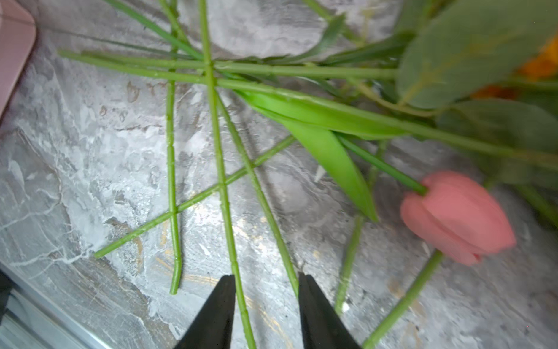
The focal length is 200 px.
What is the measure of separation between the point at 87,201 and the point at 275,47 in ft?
0.685

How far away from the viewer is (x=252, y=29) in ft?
0.482

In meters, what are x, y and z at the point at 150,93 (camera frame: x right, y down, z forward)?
(-0.108, -0.064, 0.160)

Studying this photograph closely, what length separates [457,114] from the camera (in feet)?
0.337

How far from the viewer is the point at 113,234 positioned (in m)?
0.172

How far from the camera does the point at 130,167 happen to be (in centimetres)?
16.6

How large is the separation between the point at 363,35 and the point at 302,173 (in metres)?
0.097

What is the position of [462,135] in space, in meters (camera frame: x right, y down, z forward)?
(0.095, -0.019, 0.109)

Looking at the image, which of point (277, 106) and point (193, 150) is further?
point (193, 150)

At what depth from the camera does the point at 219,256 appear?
15.9 cm

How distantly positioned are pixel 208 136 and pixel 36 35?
20.0 centimetres

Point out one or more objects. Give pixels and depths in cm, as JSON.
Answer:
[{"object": "pink tulip", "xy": [457, 214], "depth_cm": 10.2}]

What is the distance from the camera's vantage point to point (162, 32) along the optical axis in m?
0.145

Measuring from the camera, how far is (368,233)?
14.3 centimetres

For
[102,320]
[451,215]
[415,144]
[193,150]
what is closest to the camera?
[451,215]

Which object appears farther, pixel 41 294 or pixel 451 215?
pixel 41 294

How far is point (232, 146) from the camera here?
15.3 cm
